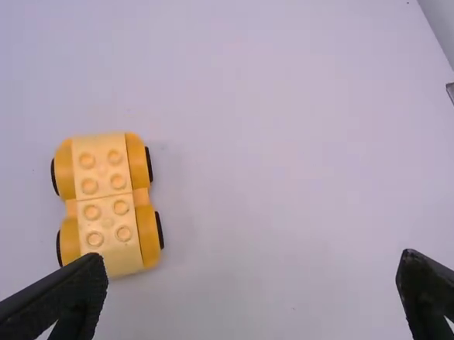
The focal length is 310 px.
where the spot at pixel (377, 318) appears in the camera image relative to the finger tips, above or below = Below.
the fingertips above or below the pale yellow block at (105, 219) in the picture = Below.
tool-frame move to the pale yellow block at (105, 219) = 8 centimetres left / 4 centimetres down / 7 centimetres forward.
